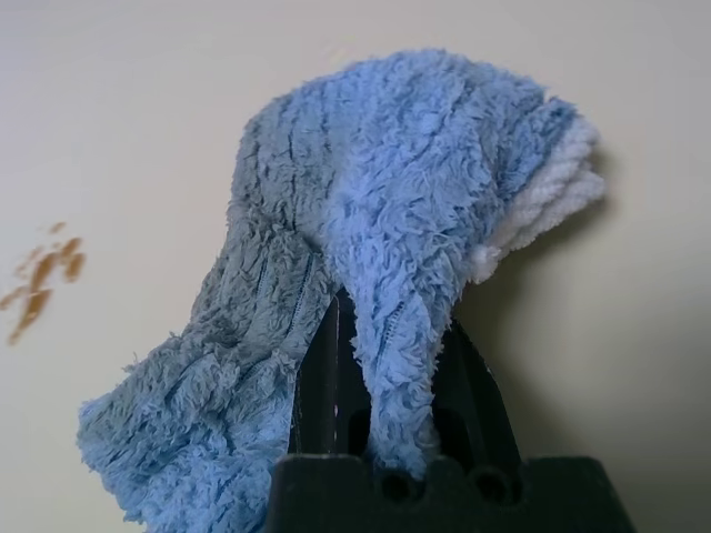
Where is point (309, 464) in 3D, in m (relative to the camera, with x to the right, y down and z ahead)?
(-0.006, 0.028, 0.061)

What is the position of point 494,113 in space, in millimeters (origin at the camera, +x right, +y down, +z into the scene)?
(33, -35, 99)

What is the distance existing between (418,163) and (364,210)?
1.5 cm

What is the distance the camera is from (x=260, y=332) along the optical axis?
0.384 feet

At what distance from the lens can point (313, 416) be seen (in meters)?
0.077

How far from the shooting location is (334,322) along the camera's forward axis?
0.304 feet

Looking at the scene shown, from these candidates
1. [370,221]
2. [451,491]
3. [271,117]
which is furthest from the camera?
[271,117]

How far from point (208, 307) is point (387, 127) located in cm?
6.8

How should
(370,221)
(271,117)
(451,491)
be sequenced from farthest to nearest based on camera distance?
(271,117) → (370,221) → (451,491)

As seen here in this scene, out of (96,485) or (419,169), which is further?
(96,485)

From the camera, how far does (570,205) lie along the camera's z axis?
107 mm

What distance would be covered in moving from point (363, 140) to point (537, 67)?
0.267 ft

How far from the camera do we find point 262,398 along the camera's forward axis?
10.8 centimetres

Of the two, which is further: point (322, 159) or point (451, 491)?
point (322, 159)

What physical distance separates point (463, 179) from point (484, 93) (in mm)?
24

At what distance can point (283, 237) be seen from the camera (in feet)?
0.397

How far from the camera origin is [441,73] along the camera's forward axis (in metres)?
0.103

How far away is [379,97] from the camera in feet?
0.356

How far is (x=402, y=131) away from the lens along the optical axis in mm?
101

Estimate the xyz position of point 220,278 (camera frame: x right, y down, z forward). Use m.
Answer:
(-0.036, 0.003, 0.123)

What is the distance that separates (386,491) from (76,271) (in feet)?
0.608

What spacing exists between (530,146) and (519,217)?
0.055ft

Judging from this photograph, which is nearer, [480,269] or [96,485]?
[480,269]
